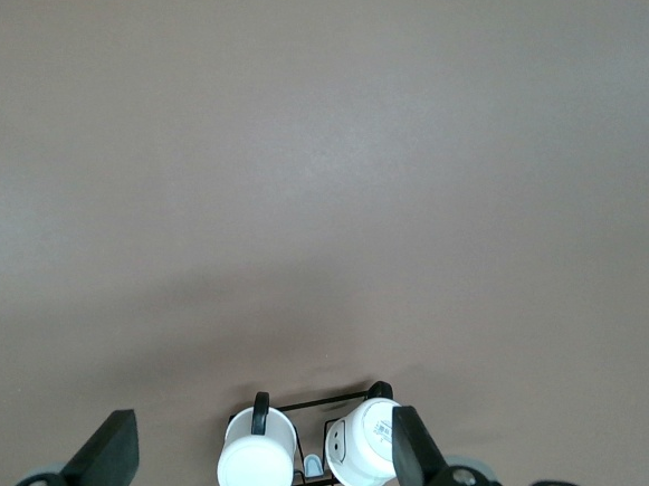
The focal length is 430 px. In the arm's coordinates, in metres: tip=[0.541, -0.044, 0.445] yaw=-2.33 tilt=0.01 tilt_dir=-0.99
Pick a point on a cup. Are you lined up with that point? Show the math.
Cup: pixel (255, 467)
Going straight down, the gripper lands at: (282, 266)
Offset right in the picture ~ -0.031 m
Offset up in the picture ~ -0.201 m
Picture right, in the arm's axes = (cos(yaw), sin(yaw)) = (cos(-2.33), sin(-2.33)) = (-0.688, -0.725)
Picture up, in the arm's axes = (-sin(yaw), cos(yaw)) = (0.725, -0.688)
Move = offset right * picture right + offset up * picture up = -0.031 * (-0.688, -0.725) + (-0.201) * (0.725, -0.688) = (-0.124, 0.161) m
New position = tip + move = (0.541, -0.044) + (-0.124, 0.161) = (0.417, 0.117) m
Distance to move = sqrt((-0.124)**2 + 0.161**2) = 0.203 m
Lined up (within 0.02 m)? 0.203 >= 0.02, so no
